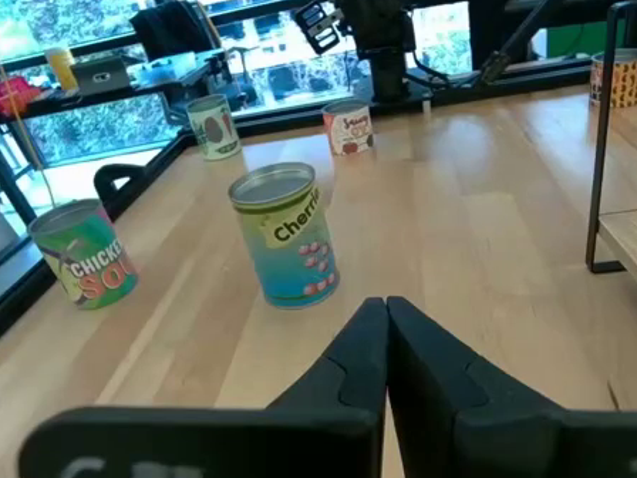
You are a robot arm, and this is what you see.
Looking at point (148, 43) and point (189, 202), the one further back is point (148, 43).
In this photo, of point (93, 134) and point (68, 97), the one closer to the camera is point (68, 97).
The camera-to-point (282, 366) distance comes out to 13 in.
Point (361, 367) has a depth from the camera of 3 in.
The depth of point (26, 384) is 14 in.
